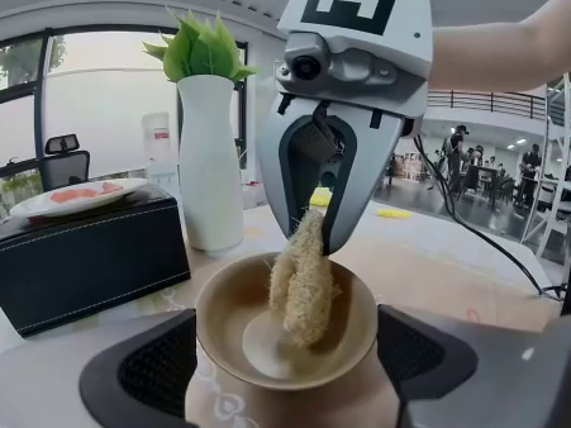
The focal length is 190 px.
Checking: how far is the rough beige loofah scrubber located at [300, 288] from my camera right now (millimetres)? approximately 123 millimetres
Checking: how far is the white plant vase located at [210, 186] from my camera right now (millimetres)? approximately 237 millimetres
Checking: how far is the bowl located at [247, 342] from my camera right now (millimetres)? approximately 128 millimetres
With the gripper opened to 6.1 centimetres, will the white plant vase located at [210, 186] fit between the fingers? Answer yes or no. no
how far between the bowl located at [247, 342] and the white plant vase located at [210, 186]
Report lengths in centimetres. approximately 19 centimetres
